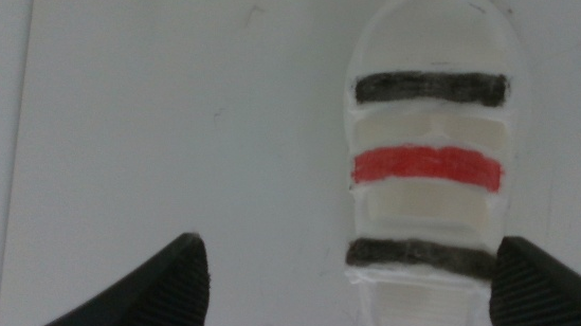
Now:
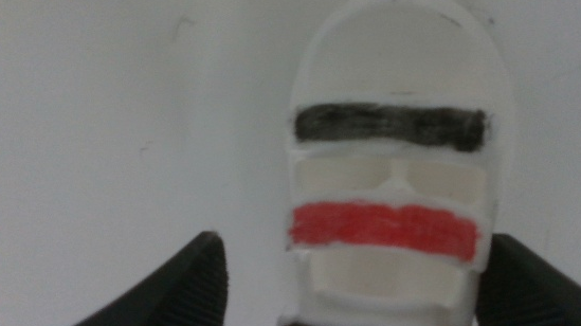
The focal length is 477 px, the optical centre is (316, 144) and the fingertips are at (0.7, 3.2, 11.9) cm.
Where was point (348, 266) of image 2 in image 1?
[400, 195]
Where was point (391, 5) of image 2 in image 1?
out of view
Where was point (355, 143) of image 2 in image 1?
[403, 102]
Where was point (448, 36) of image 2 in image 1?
[475, 20]
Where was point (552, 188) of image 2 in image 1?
[557, 144]
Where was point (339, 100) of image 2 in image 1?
[390, 69]
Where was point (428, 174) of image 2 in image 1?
[460, 126]
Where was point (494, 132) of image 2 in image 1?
[513, 92]
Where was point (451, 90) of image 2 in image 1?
[478, 60]
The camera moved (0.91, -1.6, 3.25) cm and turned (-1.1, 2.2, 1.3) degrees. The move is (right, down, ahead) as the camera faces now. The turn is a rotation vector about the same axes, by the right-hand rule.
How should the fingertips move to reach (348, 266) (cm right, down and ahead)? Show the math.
Same point in image 1: (400, 195)
Lens distortion: small
Corrected for the turn = (400, 195) rotated by (1.1, -2.2, -1.3) degrees = (382, 184)
Parallax in y = 184 − 266 = -82 px
Pixels from centre = 184 − 144 = 40 px
Depth = (focal length × move down − pixels from centre × move ahead) ÷ parallax = (477 × (-1.6) − 40 × 3.25) ÷ (-82) = (-763.2 − 130) ÷ (-82) = -893.2 ÷ (-82) = 10.9 cm
Right of the camera = (x − centre x) × depth ÷ focal length = (348 − 316) × 10.9 ÷ 477 = 0.7 cm
Down from the camera = (y − centre y) × depth ÷ focal length = (266 − 144) × 10.9 ÷ 477 = 2.8 cm
From the fingertips = (right, down, depth) − fingertips = (0.7, 2.8, 10.9) − (0.7, 3.2, 11.9) = (0.0, -0.4, -1.0) cm
Between the fingers? yes
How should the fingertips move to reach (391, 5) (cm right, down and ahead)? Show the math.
Same point in image 1: out of view, so can't triangulate
Estimated depth ≈ 11.1 cm
Right of the camera = (x − centre x) × depth ÷ focal length = (391 − 316) × 11.1 ÷ 477 = 1.7 cm
Down from the camera = (y − centre y) × depth ÷ focal length = (5 − 144) × 11.1 ÷ 477 = -3.2 cm
From the fingertips = (right, down, depth) − fingertips = (1.7, -3.2, 11.1) − (0.7, 3.2, 11.9) = (1.0, -6.4, -0.8) cm
Between the fingers? no
